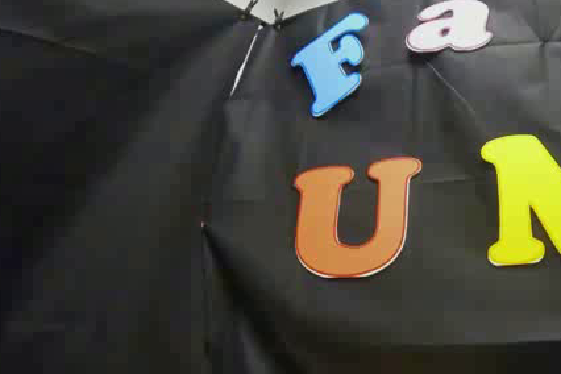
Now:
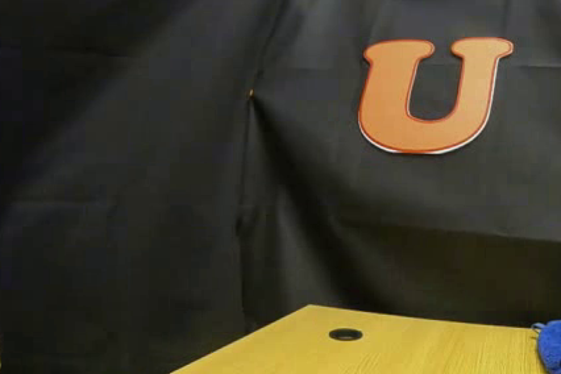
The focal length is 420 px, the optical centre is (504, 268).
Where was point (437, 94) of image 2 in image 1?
[360, 219]
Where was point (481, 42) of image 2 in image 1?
[393, 163]
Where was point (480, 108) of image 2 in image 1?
[397, 229]
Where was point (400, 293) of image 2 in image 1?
out of view
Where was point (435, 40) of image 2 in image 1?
[353, 164]
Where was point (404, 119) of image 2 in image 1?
[334, 245]
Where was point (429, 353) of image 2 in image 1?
out of view
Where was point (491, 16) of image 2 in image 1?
[400, 133]
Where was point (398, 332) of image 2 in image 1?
out of view
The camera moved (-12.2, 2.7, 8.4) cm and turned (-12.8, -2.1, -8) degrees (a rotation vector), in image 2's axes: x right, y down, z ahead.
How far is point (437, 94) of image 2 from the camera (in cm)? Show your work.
Same point in image 1: (360, 219)
Lens distortion: too large to triangulate
Depth ≈ 75.8 cm
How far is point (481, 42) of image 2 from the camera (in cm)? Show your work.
Same point in image 1: (393, 163)
Lens distortion: too large to triangulate
Depth ≈ 74.6 cm
